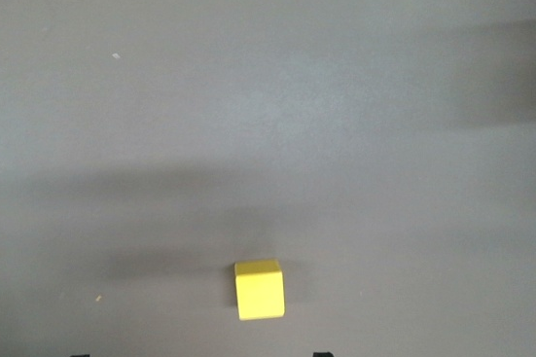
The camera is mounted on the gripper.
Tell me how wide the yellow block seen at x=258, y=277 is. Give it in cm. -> 5.0cm
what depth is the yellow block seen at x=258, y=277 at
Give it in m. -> 0.396m
